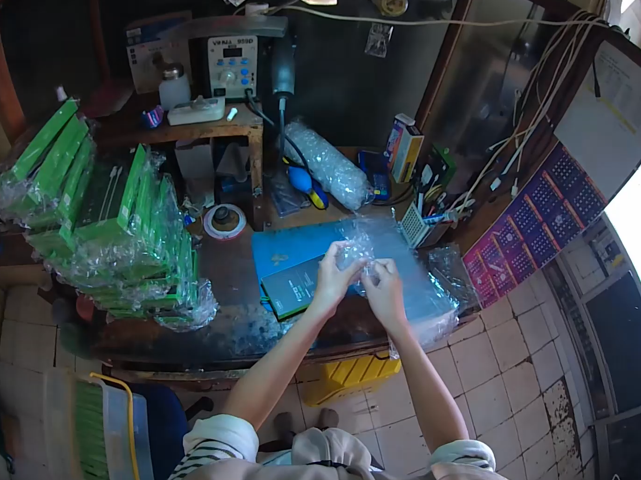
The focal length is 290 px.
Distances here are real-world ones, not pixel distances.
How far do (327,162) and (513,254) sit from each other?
47.1cm

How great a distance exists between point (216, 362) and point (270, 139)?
61.8 centimetres

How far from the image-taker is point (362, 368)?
0.84m

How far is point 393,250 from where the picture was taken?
27.38 inches

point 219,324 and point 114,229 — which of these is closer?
point 114,229

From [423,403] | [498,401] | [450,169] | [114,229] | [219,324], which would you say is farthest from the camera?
[498,401]

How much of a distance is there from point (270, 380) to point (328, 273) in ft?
0.62

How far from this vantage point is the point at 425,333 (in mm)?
582

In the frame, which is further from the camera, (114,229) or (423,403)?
(423,403)

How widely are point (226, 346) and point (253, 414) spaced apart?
21.0 cm

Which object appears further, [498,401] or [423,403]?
[498,401]

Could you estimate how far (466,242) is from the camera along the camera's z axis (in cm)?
65.1

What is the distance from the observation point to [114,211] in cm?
31.4

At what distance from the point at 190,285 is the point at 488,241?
642mm

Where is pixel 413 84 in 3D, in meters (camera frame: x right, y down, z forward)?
(0.281, -0.468, 0.740)

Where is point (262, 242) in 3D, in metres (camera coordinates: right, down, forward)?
(-0.137, 0.006, 0.663)

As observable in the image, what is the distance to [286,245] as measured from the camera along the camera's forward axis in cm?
65.7

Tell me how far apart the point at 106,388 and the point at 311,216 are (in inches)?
26.15

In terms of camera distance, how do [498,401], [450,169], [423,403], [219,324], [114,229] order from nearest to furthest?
[114,229] → [423,403] → [219,324] → [450,169] → [498,401]

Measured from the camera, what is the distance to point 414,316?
0.60 metres

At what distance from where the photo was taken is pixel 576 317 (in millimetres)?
1392

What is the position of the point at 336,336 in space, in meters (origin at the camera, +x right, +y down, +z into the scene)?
(0.032, 0.196, 0.556)

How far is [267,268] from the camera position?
2.020 feet
